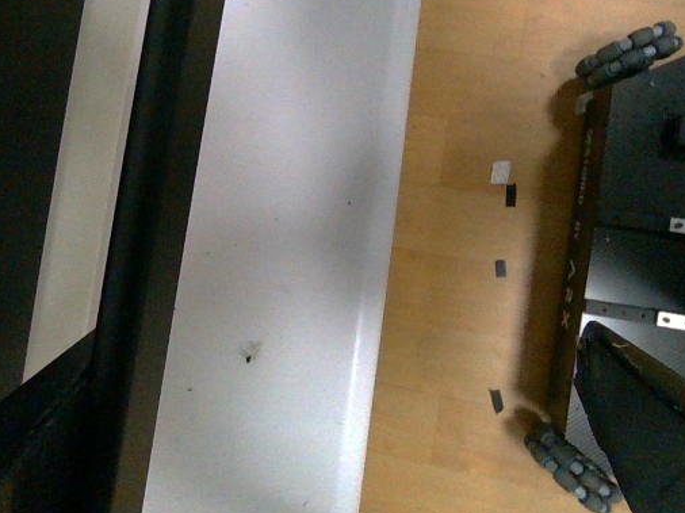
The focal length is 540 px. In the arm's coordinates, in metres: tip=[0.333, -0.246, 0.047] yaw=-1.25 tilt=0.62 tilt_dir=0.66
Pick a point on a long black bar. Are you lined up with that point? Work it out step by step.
Long black bar: pixel (160, 211)
Where the gripper would land if it went straight down: (387, 272)
Error right in the image ≈ -0.023 m
Error up in the image ≈ 0.018 m
Image right, in the arm's axes = (cos(yaw), sin(yaw)) = (cos(-1.25), sin(-1.25)) = (0.315, -0.949)
Image up, in the arm's axes = (-sin(yaw), cos(yaw)) = (0.949, 0.315)
Move = error right × image right + error up × image up = -0.023 × (0.315, -0.949) + 0.018 × (0.949, 0.315) = (0.010, 0.027) m
Goal = tip + move = (0.333, -0.246) + (0.010, 0.027) = (0.343, -0.219) m
Distance to move = √(0.010² + 0.027²) = 0.029 m
Lined up (within 0.02 m)? 0.029 ≥ 0.02, so no
